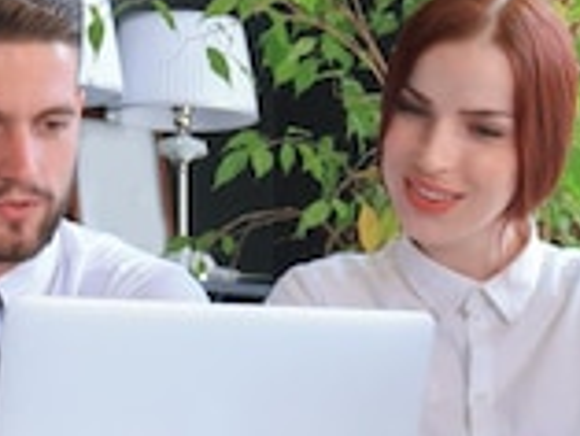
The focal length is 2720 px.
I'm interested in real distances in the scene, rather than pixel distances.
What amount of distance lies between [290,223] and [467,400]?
11.5 feet

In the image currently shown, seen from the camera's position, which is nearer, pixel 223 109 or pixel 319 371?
pixel 319 371

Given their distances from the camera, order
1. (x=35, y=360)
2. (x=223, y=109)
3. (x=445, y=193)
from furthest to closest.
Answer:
(x=223, y=109), (x=445, y=193), (x=35, y=360)

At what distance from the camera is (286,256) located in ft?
21.3

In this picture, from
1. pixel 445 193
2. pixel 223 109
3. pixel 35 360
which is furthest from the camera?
pixel 223 109

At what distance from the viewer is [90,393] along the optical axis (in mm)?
1989

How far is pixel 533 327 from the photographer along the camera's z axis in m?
2.91

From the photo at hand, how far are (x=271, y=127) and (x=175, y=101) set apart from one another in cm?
88

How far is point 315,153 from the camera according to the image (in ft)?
14.1

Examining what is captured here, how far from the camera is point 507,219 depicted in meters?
2.93

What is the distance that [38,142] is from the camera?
9.30ft

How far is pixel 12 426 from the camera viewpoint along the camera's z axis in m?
1.97

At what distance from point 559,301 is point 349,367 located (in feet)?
2.83

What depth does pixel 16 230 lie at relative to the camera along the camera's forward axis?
9.24 ft

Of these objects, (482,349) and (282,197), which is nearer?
(482,349)

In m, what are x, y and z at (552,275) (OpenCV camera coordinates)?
(0.28, 0.06, 2.96)

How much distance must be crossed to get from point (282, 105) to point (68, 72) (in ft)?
12.2

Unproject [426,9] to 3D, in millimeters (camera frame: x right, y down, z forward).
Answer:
(146, -223, 2907)

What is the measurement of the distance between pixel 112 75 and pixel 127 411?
11.9 ft

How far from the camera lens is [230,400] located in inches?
80.8

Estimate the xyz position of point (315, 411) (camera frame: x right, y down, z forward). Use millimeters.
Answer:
(20, 150, 2094)

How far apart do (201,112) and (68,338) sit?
406cm

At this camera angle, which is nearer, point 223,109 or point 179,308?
point 179,308
